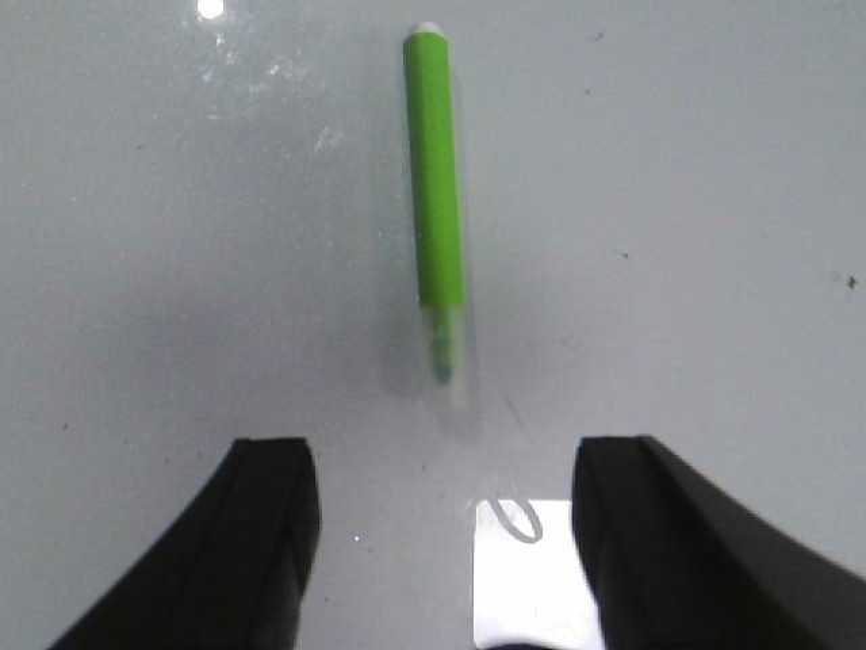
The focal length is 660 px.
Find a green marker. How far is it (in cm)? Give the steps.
Position in the image: (425, 48)
Edges: (414, 205), (458, 202)
Span in the image = √((458 - 414)² + (205 - 202)²) = 44 px
Physical span ≈ 1.6 cm
Depth = focal length × physical span / span in the image = 660 × 1.6 / 44 = 24.0 cm
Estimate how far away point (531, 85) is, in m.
0.248
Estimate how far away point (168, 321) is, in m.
0.239
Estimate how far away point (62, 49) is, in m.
0.248
